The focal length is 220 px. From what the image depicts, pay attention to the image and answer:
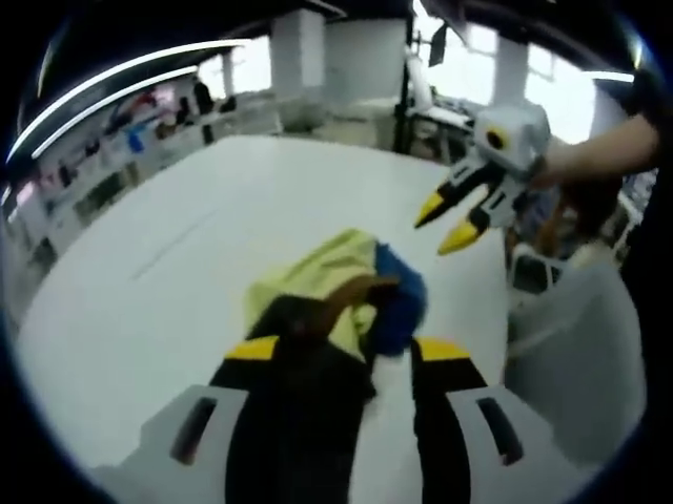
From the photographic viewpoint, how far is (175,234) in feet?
1.196

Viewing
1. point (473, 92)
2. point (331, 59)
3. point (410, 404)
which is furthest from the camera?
point (331, 59)

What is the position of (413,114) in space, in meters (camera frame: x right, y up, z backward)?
(0.230, 0.440, -0.641)

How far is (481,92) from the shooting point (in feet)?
9.702

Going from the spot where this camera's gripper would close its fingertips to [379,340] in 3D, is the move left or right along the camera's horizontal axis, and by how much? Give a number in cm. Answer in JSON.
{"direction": "right", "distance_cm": 3.8}

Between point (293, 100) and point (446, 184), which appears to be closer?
point (446, 184)

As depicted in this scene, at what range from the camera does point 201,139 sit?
5.863 ft

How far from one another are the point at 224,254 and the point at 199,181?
1.290ft

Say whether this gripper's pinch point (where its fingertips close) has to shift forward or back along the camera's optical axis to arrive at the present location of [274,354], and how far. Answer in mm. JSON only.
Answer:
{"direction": "back", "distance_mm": 39}

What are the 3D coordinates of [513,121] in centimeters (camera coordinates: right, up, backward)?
(16.5, 12.2, -14.8)

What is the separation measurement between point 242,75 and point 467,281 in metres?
6.096

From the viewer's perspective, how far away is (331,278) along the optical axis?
21.9cm

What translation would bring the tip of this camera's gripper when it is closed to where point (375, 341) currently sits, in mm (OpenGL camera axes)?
(35, -53, -97)

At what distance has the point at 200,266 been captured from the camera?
0.306 m

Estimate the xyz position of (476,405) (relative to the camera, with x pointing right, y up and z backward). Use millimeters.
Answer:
(42, -52, -49)

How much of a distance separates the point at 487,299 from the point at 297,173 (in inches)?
19.85

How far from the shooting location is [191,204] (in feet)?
1.484

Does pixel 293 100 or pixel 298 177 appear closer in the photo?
pixel 298 177

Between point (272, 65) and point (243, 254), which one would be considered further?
point (272, 65)

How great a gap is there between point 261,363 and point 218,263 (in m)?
0.290

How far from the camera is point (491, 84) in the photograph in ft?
9.062

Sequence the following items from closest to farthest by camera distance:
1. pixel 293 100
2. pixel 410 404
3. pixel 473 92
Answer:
pixel 410 404 < pixel 293 100 < pixel 473 92

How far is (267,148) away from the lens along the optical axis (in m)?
0.729

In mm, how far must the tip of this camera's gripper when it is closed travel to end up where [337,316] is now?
67

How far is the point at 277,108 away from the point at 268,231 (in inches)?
99.24

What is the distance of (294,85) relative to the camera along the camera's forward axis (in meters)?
3.290

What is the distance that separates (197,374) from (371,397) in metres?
0.195
